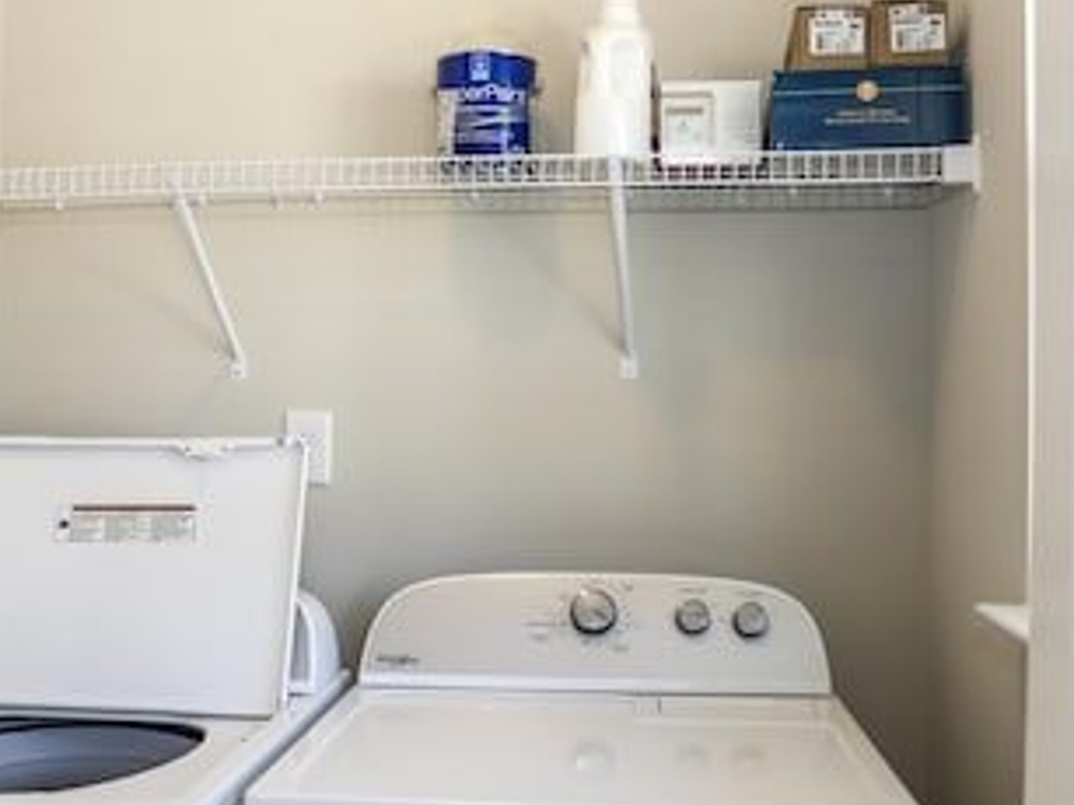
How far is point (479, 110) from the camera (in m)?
2.02
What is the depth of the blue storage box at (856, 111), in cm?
189.6
